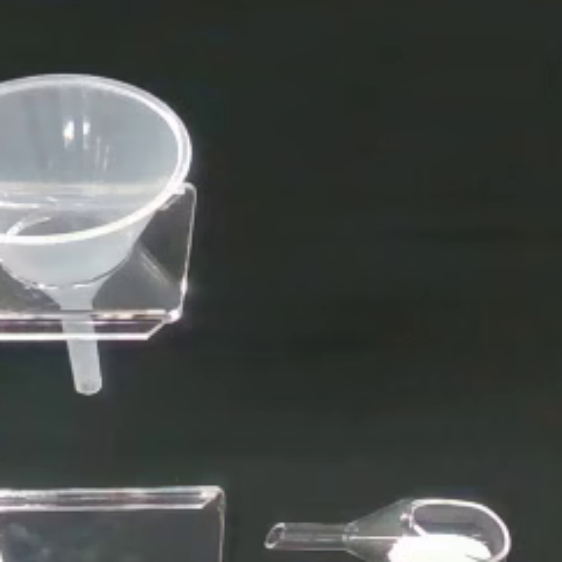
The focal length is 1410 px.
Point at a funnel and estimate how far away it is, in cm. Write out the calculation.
Pixel: (49, 167)
Opposite edges: (2, 265), (174, 117)
Span in pixels = √((174 - 2)² + (265 - 117)²) = 227 px
Real span ≈ 7.6 cm
Depth = focal length · real span / span in pixels = 1410 · 7.6 / 227 = 47.2 cm
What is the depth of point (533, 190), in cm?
83.0
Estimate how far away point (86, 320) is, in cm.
46.6
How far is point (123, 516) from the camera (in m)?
0.63
